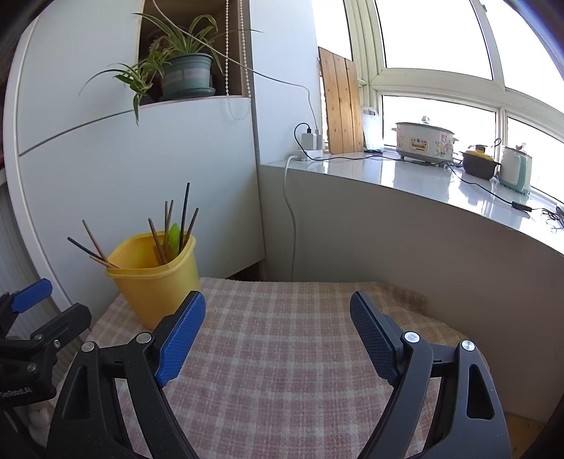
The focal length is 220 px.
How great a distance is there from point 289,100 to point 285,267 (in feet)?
1.720

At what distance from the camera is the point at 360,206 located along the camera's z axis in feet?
1.322

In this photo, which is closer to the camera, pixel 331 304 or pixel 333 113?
pixel 331 304

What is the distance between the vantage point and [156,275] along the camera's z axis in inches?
9.38

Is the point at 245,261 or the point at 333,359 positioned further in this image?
the point at 245,261

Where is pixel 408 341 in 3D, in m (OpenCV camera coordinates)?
(0.049, 0.040, 0.063)

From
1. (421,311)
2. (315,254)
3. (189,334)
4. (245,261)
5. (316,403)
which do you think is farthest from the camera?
(245,261)

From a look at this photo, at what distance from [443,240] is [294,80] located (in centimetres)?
61.3

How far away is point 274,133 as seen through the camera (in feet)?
1.939

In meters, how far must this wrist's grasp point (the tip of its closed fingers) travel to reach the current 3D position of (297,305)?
0.253

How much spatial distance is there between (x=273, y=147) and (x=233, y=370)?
568mm

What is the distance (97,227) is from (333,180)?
1.740ft

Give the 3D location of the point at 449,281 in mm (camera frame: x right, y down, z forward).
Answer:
(309, 85, 293)

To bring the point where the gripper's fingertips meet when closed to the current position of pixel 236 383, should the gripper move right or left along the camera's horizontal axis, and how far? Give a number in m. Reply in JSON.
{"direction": "left", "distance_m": 0.056}

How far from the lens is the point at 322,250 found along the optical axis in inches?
20.54

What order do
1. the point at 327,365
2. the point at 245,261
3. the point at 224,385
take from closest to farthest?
the point at 224,385 < the point at 327,365 < the point at 245,261

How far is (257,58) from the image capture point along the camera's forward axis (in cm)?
45.8

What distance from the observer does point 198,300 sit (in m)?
0.098

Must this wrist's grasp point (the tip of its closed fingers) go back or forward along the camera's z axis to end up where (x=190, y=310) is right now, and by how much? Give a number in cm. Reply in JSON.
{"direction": "back", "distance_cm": 4.1}

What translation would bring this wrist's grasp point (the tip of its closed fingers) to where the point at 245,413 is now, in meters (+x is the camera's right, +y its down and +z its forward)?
(-0.040, 0.180, 0.065)

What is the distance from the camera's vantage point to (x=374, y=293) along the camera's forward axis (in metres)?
0.370

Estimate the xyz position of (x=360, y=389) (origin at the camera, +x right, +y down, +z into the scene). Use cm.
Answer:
(10.6, 19.8, 21.1)

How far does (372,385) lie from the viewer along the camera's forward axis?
0.212m

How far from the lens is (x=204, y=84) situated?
0.422 m

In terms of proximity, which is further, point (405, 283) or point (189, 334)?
point (405, 283)

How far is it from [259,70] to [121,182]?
18.23 inches

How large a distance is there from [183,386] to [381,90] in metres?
1.291
